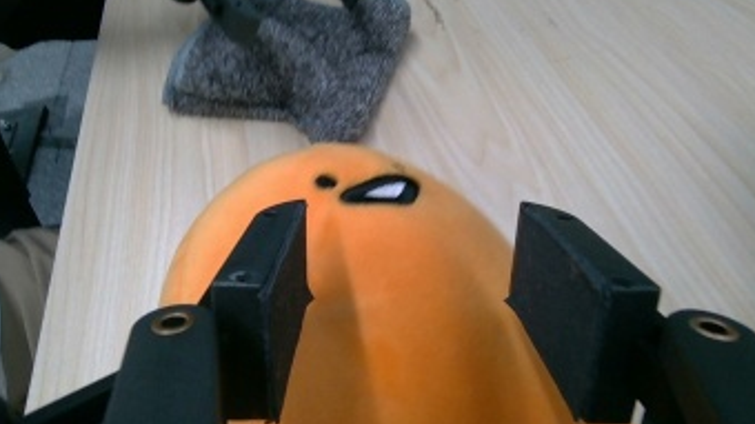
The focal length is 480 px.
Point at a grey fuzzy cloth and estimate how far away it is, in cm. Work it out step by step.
Location: (307, 78)
Edge pixels: (193, 33), (391, 74)
Apparent size = √((391 − 193)² + (74 − 33)²) = 202 px
Actual size ≈ 12.9 cm
Distance from the camera = focal length × actual size ÷ apparent size = 480 × 12.9 ÷ 202 = 30.7 cm
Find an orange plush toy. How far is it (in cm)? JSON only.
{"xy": [420, 391], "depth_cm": 9.4}
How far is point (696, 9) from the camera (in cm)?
36.9
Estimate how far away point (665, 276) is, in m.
0.23
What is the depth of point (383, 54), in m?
0.32
